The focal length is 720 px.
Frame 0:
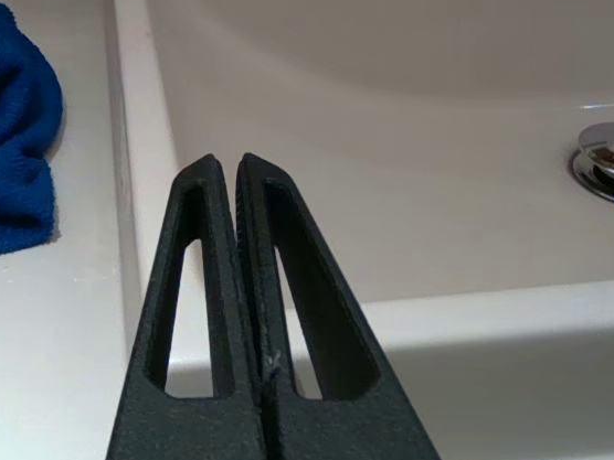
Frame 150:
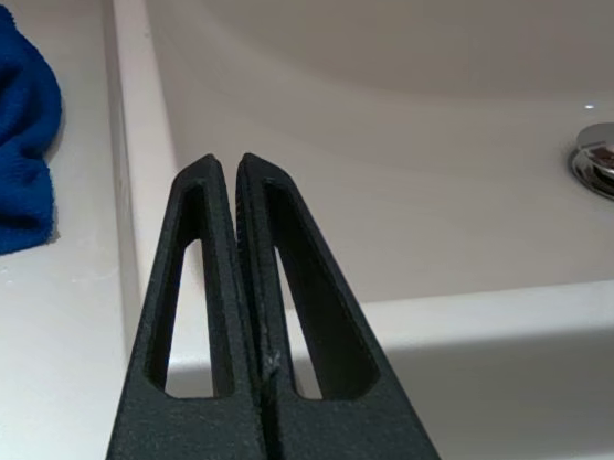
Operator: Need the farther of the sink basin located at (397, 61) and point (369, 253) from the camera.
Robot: the sink basin located at (397, 61)
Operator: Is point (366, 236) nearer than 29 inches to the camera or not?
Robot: yes
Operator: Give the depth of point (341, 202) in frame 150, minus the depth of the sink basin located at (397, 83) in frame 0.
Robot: -4 inches
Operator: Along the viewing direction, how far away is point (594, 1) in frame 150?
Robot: ~20 inches
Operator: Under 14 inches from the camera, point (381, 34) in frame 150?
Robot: no
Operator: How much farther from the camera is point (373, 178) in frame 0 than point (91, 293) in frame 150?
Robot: 7 inches
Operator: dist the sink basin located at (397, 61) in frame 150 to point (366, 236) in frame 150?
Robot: ~6 inches
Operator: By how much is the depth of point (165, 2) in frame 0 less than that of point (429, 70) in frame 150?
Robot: 3 inches
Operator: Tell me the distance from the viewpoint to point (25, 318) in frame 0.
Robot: ~9 inches
